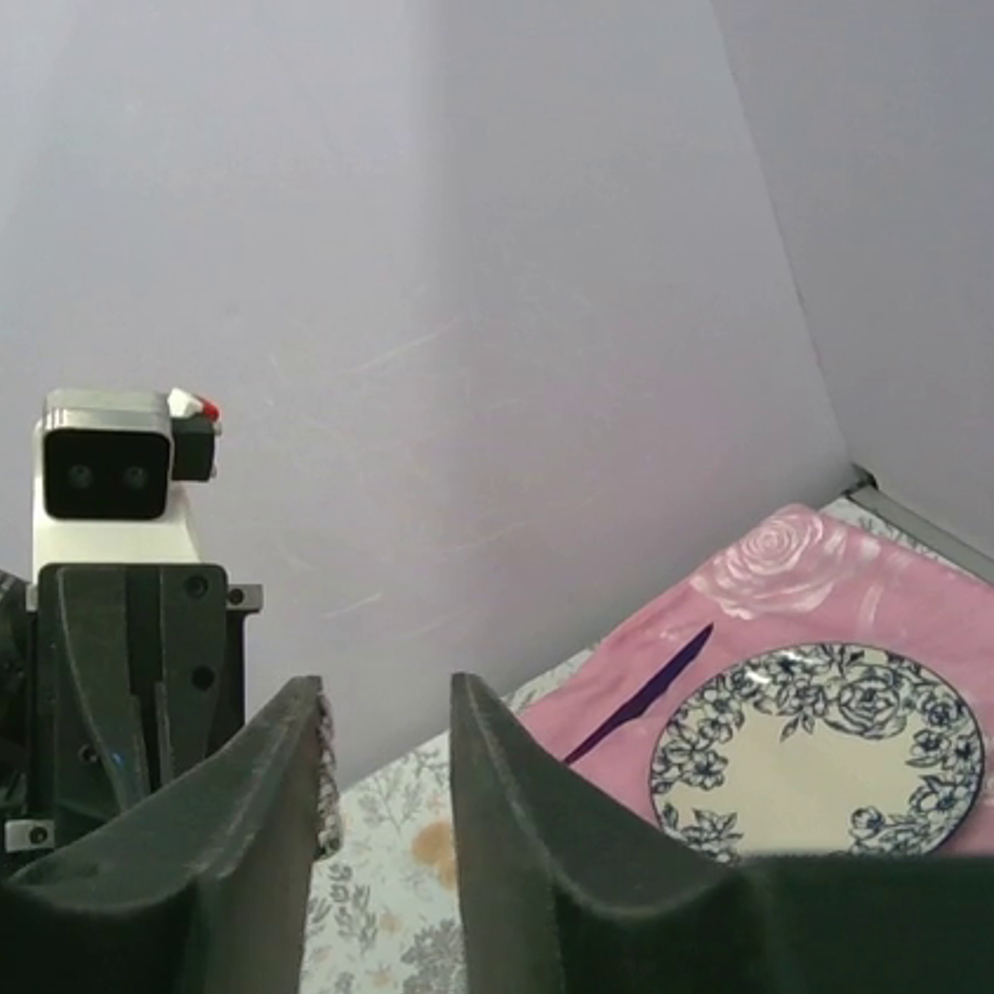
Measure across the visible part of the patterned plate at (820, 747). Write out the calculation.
Actual size: about 21.4 cm
Edge pixels: (656, 757), (984, 744)
Apparent size = sqrt((984 - 656)^2 + (757 - 744)^2) = 328 px
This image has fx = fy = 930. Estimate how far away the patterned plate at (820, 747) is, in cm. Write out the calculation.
Distance = focal length * actual size / apparent size = 930 * 21.4 / 328 = 60.7 cm
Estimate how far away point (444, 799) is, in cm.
81.0
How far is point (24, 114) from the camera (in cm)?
61.9
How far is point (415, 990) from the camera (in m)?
0.679
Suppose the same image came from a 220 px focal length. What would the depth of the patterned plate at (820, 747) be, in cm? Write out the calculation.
Distance = focal length * actual size / apparent size = 220 * 21.4 / 328 = 14.4 cm
